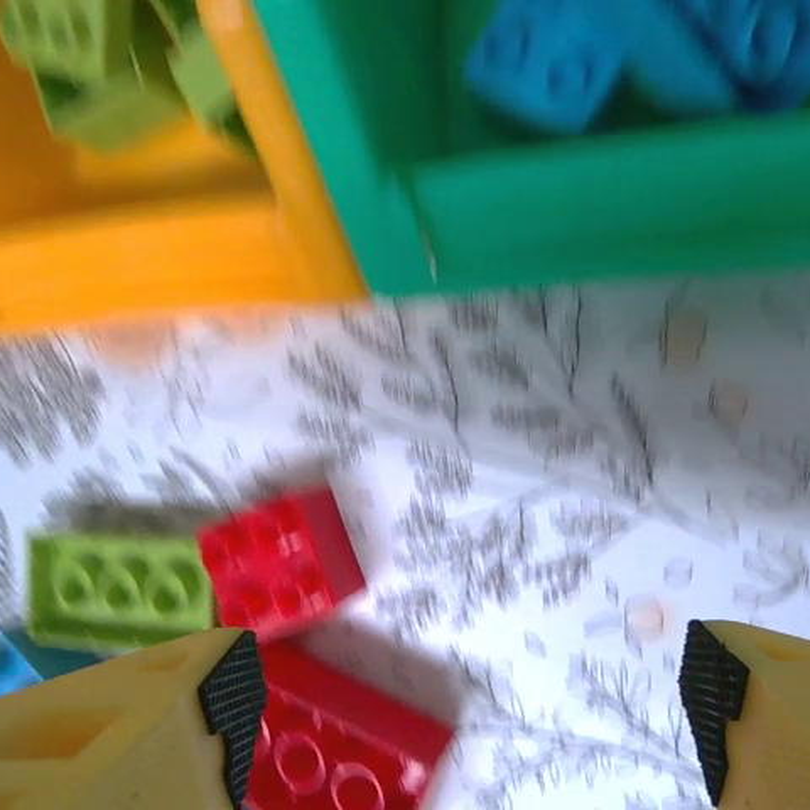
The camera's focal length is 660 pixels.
Q: After turning this image 90 degrees to the left, is the lime lego at (118,591) in the bottom or top half?
A: Bottom
Q: Which way should the gripper drift, right or left, to steer clear of the green bin at (662,203)?
A: Left
